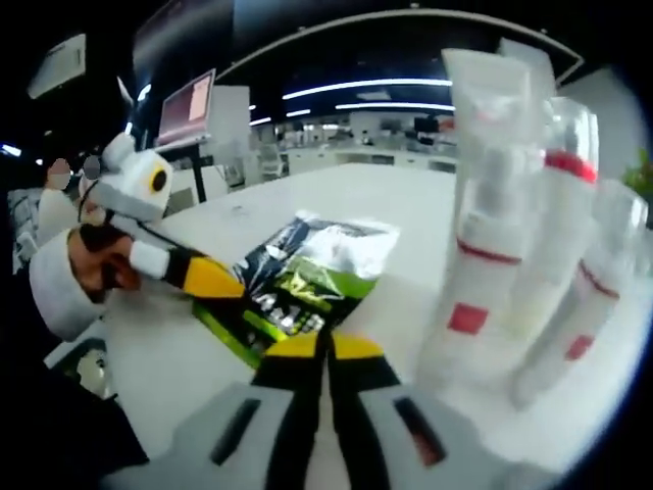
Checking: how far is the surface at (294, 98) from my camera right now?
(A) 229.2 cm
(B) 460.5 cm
B
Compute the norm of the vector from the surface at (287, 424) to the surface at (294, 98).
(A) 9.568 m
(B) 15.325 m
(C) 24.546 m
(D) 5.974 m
D
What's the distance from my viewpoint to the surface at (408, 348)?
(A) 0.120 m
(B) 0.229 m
A
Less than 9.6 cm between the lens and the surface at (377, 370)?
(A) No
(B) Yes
B
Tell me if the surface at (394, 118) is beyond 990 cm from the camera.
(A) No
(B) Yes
A
